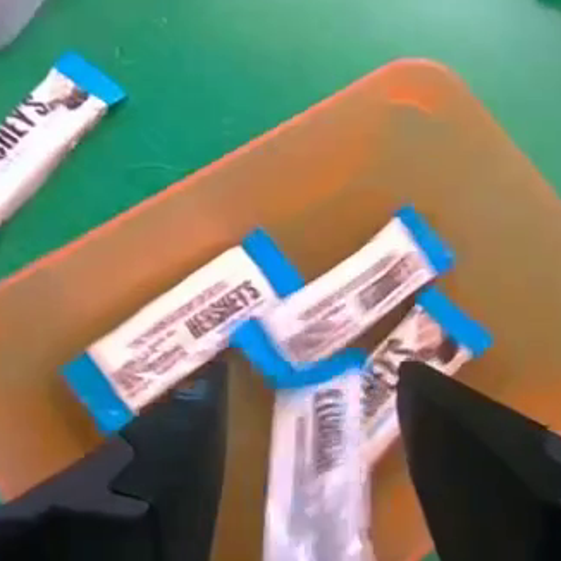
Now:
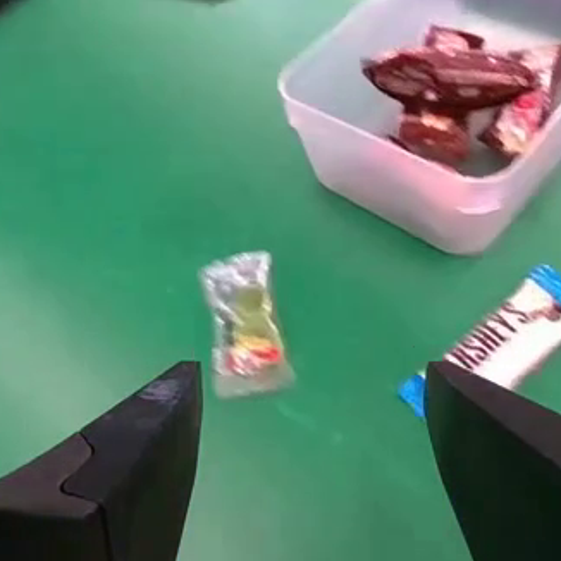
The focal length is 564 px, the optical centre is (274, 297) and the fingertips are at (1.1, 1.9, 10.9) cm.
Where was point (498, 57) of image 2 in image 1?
out of view
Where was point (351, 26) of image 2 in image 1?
out of view
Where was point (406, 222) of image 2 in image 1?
out of view
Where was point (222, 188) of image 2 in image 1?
out of view
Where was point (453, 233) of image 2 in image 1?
out of view
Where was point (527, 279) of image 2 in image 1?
[52, 69]
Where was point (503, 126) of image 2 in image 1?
out of view
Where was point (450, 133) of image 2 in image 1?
out of view
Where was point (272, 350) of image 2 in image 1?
out of view
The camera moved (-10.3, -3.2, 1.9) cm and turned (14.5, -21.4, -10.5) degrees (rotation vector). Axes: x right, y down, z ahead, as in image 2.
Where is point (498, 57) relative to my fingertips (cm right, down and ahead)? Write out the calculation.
In image 1: out of view, so can't triangulate
Depth ≈ 29.2 cm
Right of the camera = (x - centre x) × depth / focal length = (498 - 274) × 29.2 / 564 = 11.6 cm
Down from the camera = (y - centre y) × depth / focal length = (57 - 297) × 29.2 / 564 = -12.4 cm
Offset = (right, down, depth) - fingertips = (11.6, -12.4, 29.2) - (1.1, 1.9, 10.9) = (10.5, -14.3, 18.3) cm
Between the fingers? no
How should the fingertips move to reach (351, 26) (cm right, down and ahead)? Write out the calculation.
In image 1: out of view, so can't triangulate
Depth ≈ 29.2 cm
Right of the camera = (x - centre x) × depth / focal length = (351 - 274) × 29.2 / 564 = 4.0 cm
Down from the camera = (y - centre y) × depth / focal length = (26 - 297) × 29.2 / 564 = -14.0 cm
Offset = (right, down, depth) - fingertips = (4.0, -14.0, 29.2) - (1.1, 1.9, 10.9) = (2.9, -15.9, 18.3) cm
Between the fingers? no
